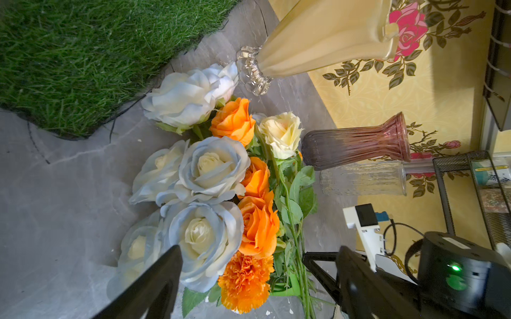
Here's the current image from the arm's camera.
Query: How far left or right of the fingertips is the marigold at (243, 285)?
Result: left 0.6 in
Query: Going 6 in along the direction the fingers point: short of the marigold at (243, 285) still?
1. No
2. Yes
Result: 1. No
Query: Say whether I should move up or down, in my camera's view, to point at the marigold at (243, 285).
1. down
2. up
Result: 1. down
